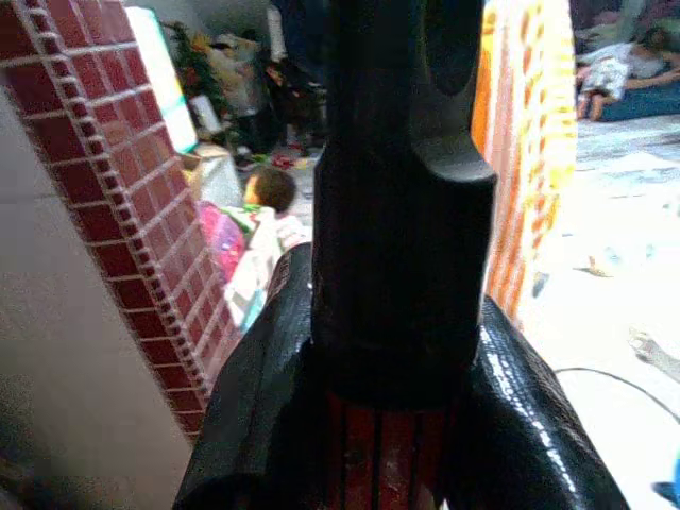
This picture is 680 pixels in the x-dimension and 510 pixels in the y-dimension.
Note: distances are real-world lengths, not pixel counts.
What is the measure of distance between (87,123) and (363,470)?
0.490 m

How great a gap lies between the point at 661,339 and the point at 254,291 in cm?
97.8

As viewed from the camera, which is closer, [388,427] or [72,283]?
[388,427]

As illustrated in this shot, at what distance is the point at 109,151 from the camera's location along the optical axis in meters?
0.468

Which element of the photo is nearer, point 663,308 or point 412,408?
point 412,408

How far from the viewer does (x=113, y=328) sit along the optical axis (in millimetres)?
573

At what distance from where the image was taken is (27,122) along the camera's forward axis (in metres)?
0.433

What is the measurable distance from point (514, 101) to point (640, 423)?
713mm

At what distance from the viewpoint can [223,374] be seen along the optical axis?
0.202 feet

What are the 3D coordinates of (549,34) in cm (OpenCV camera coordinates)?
(43.1, -46.5, 89.9)

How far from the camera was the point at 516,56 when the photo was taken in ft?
2.830

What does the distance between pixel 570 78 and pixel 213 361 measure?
3.279ft

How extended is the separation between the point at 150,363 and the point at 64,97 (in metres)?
0.356

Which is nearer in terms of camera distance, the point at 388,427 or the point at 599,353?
the point at 388,427

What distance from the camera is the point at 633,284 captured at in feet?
3.963

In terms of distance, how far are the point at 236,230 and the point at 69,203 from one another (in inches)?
19.52

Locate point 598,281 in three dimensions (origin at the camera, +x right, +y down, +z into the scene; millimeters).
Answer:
(739, 74, 1248)

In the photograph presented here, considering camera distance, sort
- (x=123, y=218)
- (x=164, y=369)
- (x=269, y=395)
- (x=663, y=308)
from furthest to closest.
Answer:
(x=663, y=308), (x=164, y=369), (x=123, y=218), (x=269, y=395)

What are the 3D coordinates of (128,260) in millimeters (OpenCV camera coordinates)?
(-258, 6, 511)

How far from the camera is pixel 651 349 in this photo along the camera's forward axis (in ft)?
3.308

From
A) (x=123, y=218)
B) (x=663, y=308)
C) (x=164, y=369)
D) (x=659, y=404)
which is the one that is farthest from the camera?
(x=663, y=308)

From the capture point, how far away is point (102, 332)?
57.8cm

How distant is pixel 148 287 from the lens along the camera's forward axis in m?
0.529
